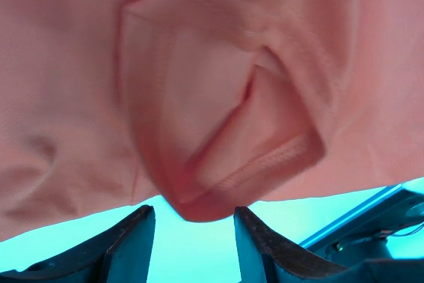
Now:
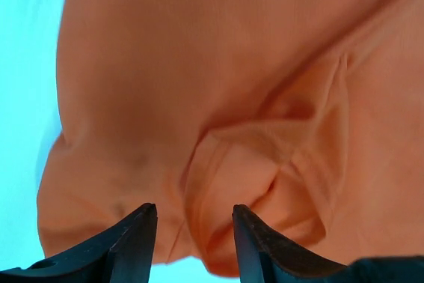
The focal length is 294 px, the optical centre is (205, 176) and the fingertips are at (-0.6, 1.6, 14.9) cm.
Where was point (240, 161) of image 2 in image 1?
[195, 59]
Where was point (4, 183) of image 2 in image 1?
out of view
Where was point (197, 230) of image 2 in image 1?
[159, 168]
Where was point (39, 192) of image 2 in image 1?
out of view
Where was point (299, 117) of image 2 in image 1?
out of view
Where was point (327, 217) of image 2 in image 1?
[327, 128]
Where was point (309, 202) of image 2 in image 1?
[302, 109]
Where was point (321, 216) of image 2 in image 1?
[319, 128]
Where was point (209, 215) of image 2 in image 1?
[172, 146]
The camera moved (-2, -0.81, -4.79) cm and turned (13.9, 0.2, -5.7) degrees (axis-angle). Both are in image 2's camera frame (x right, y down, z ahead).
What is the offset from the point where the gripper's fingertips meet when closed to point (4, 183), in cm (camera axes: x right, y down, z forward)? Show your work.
Same point in image 1: out of view, so can't triangulate
Depth by eye ≈ 18.6 cm
Right of the camera ≈ -12.9 cm
Down from the camera ≈ 0.4 cm
Offset = (right, down, depth) - fingertips = (-12.9, 0.4, 18.6) - (-0.6, 1.6, 14.9) = (-12.3, -1.2, 3.7) cm
Between the fingers? no
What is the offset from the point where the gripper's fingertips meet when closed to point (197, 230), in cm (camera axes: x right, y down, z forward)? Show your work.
Same point in image 1: (159, 168)
Lens distortion: small
Corrected for the turn = (159, 168) rotated by (-13.9, -0.2, 5.7) degrees = (154, 235)
Parallax in x = 154 - 197 = -43 px
Pixels from centre = 154 - 205 = -51 px
Depth = (focal length × move right - pixels from centre × move ahead) / parallax = (294 × (-2) - (-51) × (-4.79)) / (-43) = (-588 - 244.29) / (-43) = -832.29 / (-43) = 19.4 cm
Right of the camera = (x - centre x) × depth / focal length = (197 - 205) × 19.4 / 294 = -0.5 cm
Down from the camera = (y - centre y) × depth / focal length = (230 - 176) × 19.4 / 294 = 3.6 cm
Offset = (right, down, depth) - fingertips = (-0.5, 3.6, 19.4) - (-0.6, 1.6, 14.9) = (0.1, 2.0, 4.5) cm
Between the fingers? no
